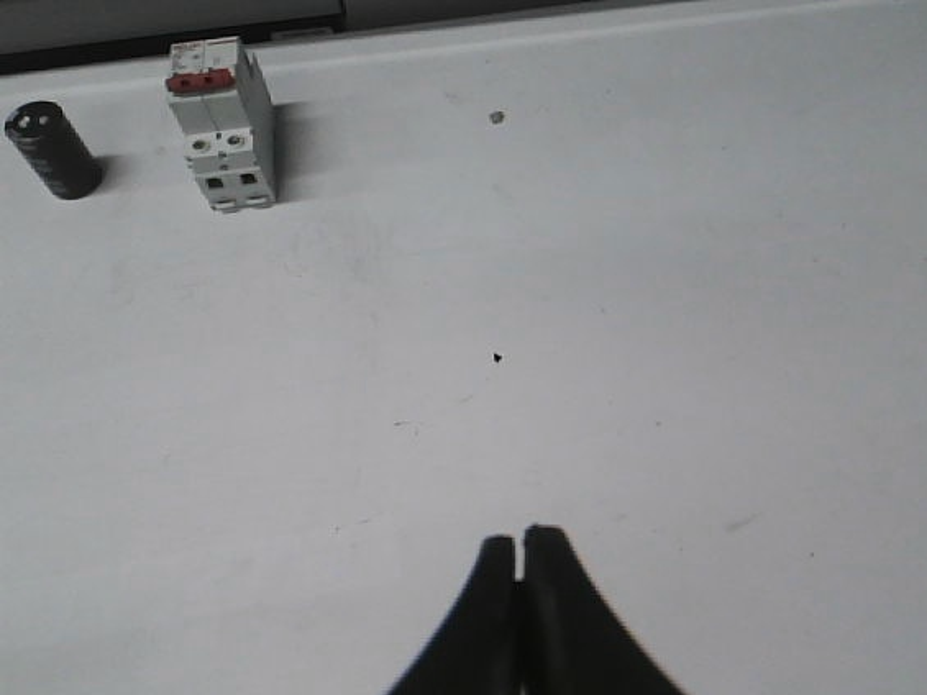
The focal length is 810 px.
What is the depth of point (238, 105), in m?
0.410
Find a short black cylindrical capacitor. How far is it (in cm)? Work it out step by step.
Position in the image: (38, 127)
Edge pixels: (33, 166), (76, 133)
Apparent size = √((76 − 33)² + (166 − 133)²) = 54 px
Physical size ≈ 2.8 cm
Depth = focal length × physical size ÷ apparent size = 810 × 2.8 ÷ 54 = 42.0 cm
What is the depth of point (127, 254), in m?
0.439
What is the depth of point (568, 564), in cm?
10.2
